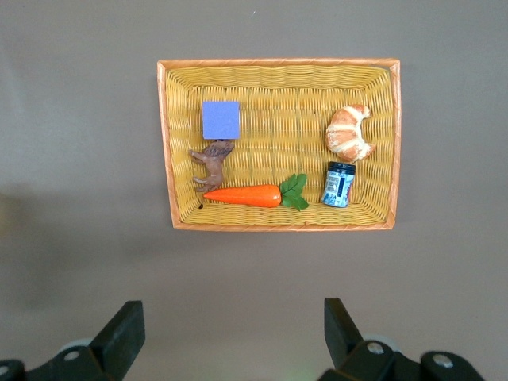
[request] End effector frame, image vertical: up or down toward the can?
[reply] Up, as the camera sees it.
[request] End effector frame, image vertical: up or down toward the croissant?
[reply] Up, as the camera sees it.
[request] End effector frame, image vertical: up or down toward the cube seen at x=221, y=115?
[reply] Up, as the camera sees it.
[request] Robot, how far forward along the approach axis is the carrot seen at x=268, y=196 from your fingertips? Measure in cm.
[reply] Approx. 40.3 centimeters.
